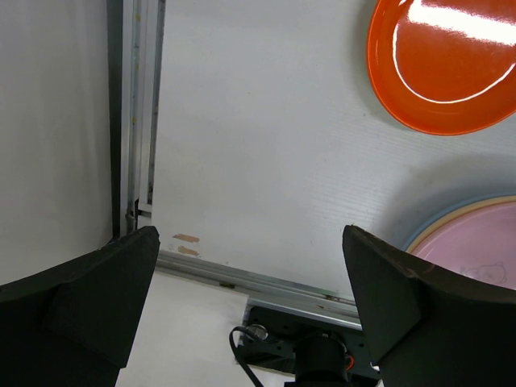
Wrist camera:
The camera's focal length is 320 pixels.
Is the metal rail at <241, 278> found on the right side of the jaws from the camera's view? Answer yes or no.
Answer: No.
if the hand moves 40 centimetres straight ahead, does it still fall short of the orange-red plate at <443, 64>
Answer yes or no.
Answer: No.
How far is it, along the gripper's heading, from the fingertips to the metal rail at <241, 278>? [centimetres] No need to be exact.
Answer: Around 9 centimetres.
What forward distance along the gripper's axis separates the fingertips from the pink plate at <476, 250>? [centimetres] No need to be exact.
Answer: Around 9 centimetres.
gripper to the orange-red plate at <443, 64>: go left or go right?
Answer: Right.
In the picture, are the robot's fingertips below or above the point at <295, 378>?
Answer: Above.
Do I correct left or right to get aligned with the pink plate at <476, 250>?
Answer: Right.
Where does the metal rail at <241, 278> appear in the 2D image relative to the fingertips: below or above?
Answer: Below.
